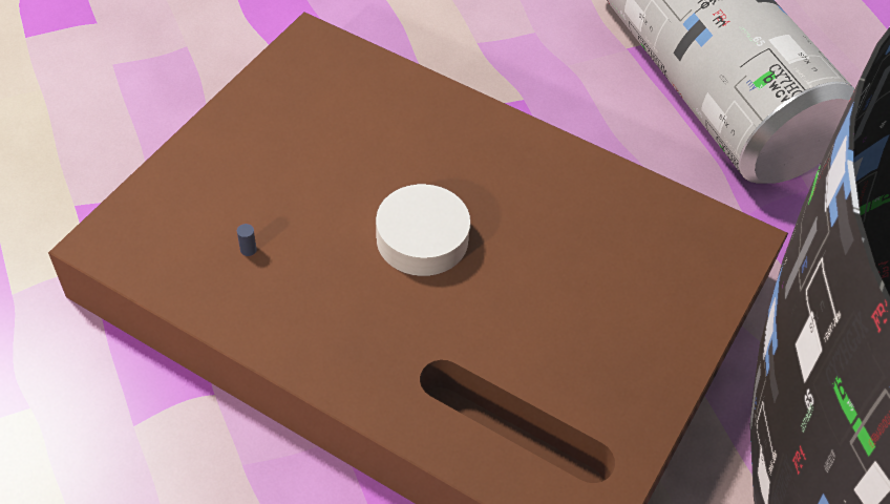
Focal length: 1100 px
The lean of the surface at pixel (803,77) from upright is 84°.
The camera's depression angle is 53°.
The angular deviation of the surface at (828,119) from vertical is 0°.
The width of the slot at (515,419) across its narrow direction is 1.5 cm.
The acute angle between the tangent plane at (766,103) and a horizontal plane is 44°.
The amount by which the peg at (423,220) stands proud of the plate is 1.0 cm.
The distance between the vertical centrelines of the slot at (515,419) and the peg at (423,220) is 7.8 cm.
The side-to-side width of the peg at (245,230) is 0.6 cm.
